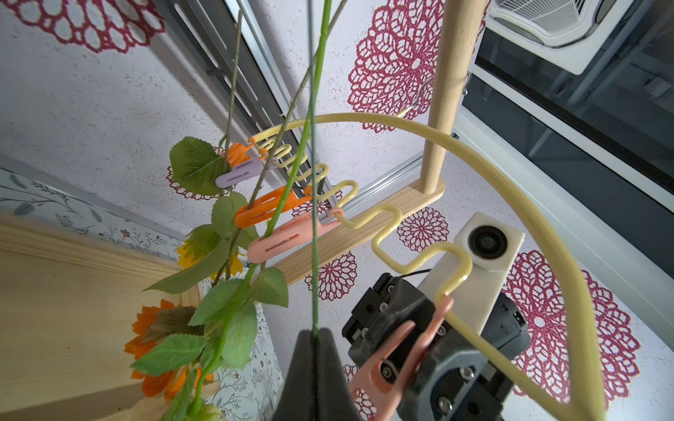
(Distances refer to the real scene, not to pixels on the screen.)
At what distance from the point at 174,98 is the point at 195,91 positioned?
0.04m

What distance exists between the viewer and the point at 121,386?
338mm

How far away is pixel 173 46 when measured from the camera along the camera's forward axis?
361mm

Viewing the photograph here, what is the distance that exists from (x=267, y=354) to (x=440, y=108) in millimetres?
761

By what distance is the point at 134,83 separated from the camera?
1.234 feet

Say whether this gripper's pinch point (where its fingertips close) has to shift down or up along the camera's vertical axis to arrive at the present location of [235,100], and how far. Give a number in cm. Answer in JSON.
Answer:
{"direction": "up", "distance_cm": 20.7}

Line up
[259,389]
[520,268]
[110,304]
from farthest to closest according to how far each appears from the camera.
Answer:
[520,268] > [259,389] > [110,304]

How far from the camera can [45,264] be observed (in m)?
0.32

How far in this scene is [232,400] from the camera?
51.3 centimetres

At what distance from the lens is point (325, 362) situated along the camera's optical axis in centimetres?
7.4

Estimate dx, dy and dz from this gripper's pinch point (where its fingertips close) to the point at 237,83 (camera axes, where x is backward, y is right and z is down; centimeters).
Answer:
(-22.3, -11.2, -20.9)

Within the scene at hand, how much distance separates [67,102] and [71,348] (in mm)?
332

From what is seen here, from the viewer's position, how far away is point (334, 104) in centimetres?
56.3

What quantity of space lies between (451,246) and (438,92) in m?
0.16

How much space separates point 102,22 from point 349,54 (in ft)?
1.29

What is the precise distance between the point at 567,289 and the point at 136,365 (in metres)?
0.26

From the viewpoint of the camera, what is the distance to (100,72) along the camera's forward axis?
13.69 inches

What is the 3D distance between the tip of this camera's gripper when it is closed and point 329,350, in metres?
0.02

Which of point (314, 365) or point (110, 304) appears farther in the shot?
point (110, 304)

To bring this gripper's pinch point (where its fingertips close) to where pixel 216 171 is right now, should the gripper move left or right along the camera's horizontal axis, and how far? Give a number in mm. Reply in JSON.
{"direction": "left", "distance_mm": 120}

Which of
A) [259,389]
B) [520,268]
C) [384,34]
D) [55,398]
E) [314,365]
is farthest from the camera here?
[520,268]

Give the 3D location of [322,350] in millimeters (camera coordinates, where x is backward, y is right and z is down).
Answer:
(-79, 1, 45)

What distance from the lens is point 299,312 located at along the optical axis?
0.87m

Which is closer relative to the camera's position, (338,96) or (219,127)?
(219,127)

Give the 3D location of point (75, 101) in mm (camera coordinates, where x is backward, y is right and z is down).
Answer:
(-361, -376, -155)

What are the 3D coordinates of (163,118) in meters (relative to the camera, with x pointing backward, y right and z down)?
(-0.436, -0.289, -0.157)

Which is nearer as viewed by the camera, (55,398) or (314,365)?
(314,365)
